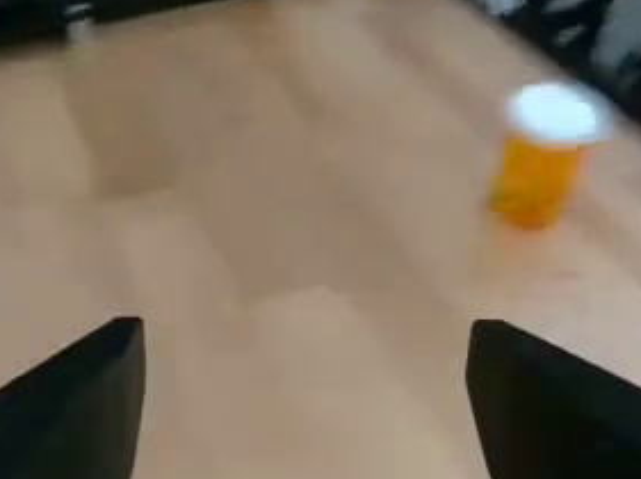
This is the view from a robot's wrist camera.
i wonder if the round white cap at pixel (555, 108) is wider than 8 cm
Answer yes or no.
No.

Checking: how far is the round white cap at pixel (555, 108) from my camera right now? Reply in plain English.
Relative to the camera, the round white cap at pixel (555, 108) sits at a depth of 0.371 m.

